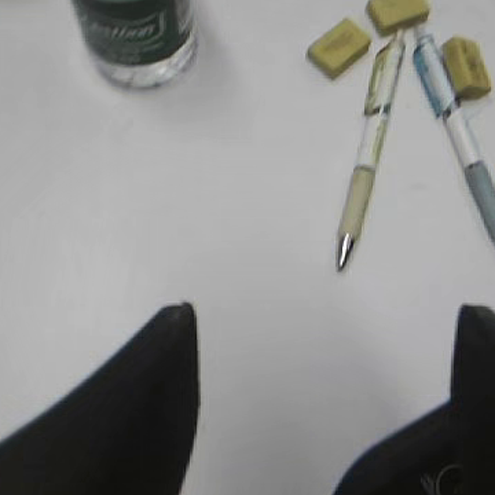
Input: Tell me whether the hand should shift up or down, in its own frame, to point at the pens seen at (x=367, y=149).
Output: The gripper should go down.
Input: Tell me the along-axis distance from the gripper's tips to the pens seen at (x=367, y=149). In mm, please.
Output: 243 mm forward.
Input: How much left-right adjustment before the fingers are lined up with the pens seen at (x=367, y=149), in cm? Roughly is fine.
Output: Approximately 3 cm right.
